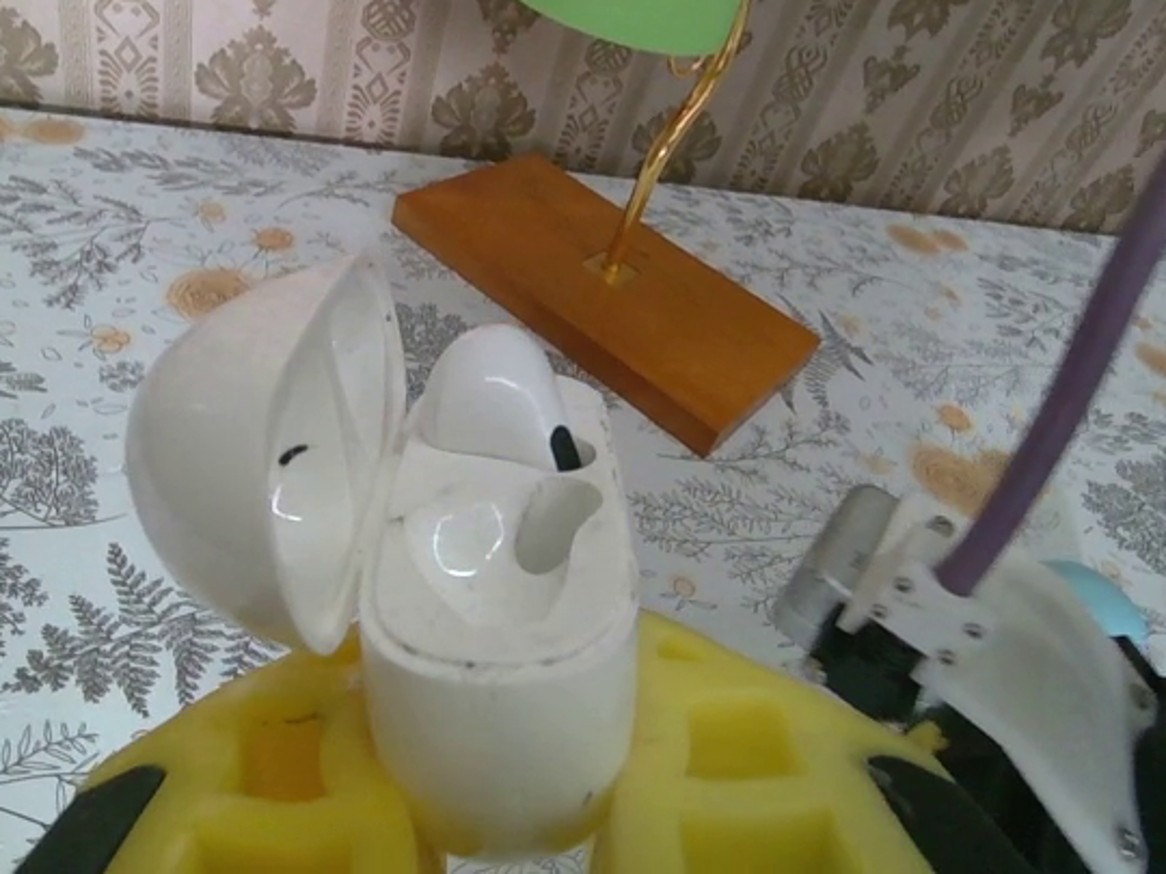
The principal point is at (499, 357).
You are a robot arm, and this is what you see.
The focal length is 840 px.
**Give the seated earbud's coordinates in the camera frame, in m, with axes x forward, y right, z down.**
(0.076, 0.000, 0.004)

